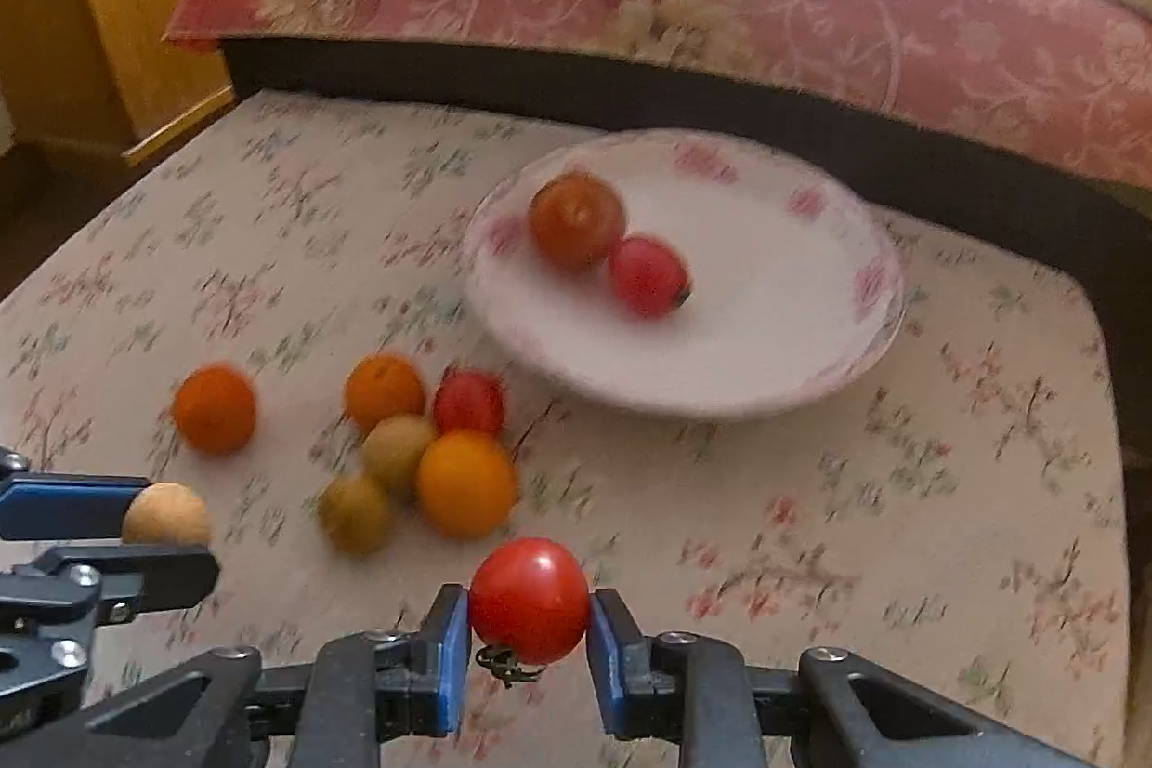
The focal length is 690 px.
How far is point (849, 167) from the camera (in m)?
0.318
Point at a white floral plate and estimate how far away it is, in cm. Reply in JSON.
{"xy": [794, 307], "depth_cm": 27.2}
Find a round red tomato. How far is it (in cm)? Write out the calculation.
Position in the image: (469, 399)
Opposite edges: (433, 400), (505, 404)
Span in pixels = √((505 - 433)² + (404 - 400)²) = 72 px
Actual span ≈ 2.5 cm
Depth = focal length · actual span / span in pixels = 690 · 2.5 / 72 = 24.0 cm
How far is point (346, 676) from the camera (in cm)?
8.5
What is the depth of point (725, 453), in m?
0.242
